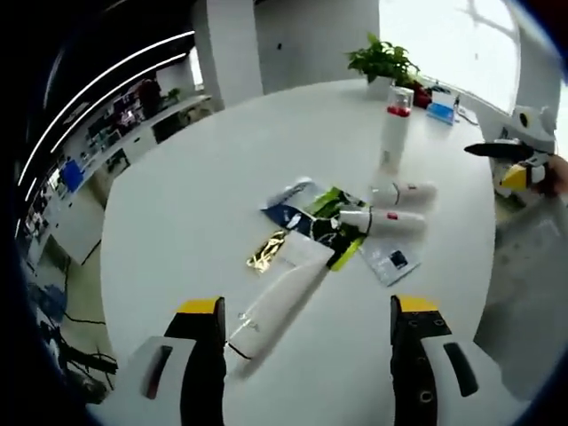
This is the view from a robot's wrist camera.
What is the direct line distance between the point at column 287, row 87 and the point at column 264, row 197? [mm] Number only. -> 3166
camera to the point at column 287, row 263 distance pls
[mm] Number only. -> 202
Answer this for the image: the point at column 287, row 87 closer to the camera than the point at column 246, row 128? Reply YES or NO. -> NO
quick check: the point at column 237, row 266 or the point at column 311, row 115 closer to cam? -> point at column 237, row 266
